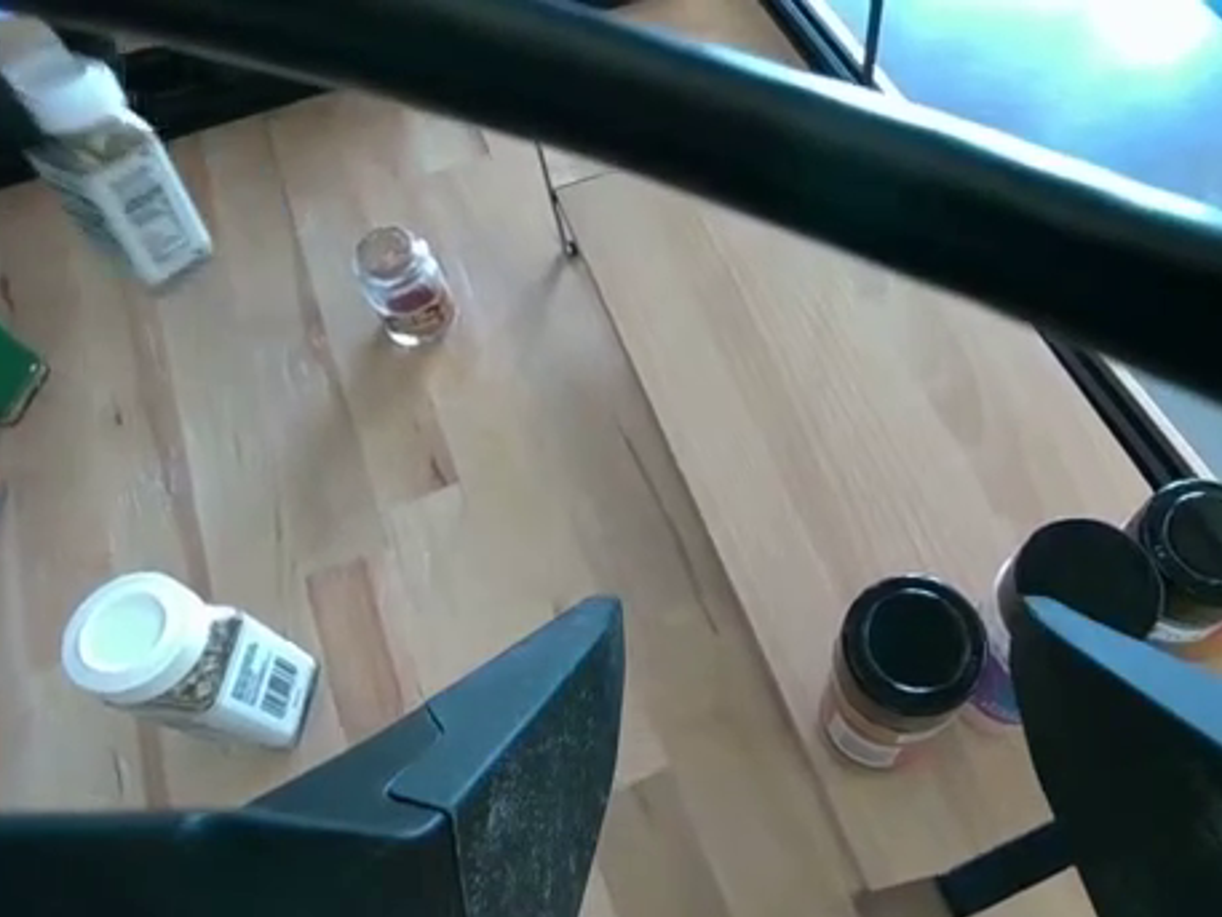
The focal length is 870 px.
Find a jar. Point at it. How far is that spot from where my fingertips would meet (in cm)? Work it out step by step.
Where the fingertips would meet: at (826, 633), depth ~ 10.9 cm
Jar: at (185, 656), depth ~ 31.3 cm
Ahead = object depth - fingertip depth = 31.3 - 10.9 = 20.4 cm
Right of the fingertips ~ -21.3 cm
Down from the fingertips ~ 4.4 cm
Total distance = sqrt(ahead**2 + right**2 + down**2) = sqrt(20.4**2 + (-21.3)**2 + 4.4**2) = 29.8 cm
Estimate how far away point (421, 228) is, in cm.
54.3
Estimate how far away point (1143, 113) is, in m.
1.752
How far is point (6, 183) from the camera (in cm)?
56.4
